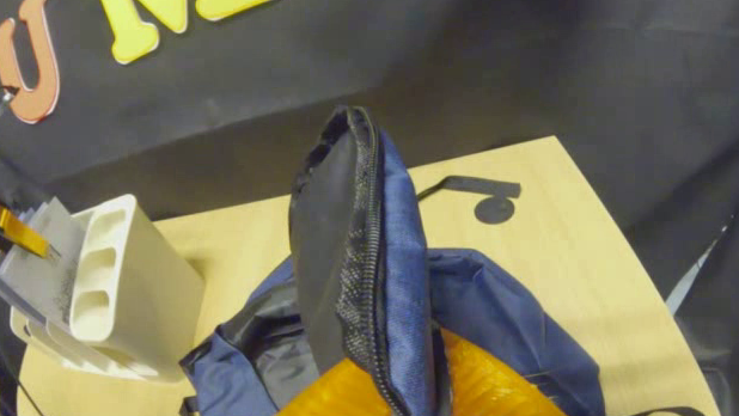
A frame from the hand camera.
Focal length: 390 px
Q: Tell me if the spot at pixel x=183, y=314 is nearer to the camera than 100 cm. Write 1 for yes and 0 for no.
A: 1
